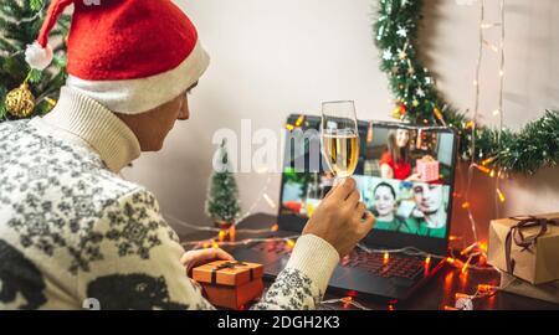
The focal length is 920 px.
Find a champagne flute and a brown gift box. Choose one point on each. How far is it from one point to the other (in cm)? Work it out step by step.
Champagne flute: at (339, 138), depth ≈ 155.2 cm
Brown gift box: at (230, 282), depth ≈ 156.1 cm
Gap across the image ≈ 30.5 cm
Depth gap = 156.1 − 155.2 = 0.9 cm
Distance = √(gap across the image² + depth gap²) = √(30.5² + 0.9²) = 30.5 cm
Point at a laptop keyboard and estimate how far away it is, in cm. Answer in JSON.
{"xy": [362, 261], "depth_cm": 180.5}
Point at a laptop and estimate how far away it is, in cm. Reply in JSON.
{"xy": [383, 195], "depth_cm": 190.8}
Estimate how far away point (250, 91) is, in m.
2.21
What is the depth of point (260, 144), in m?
2.22
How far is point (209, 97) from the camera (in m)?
2.28
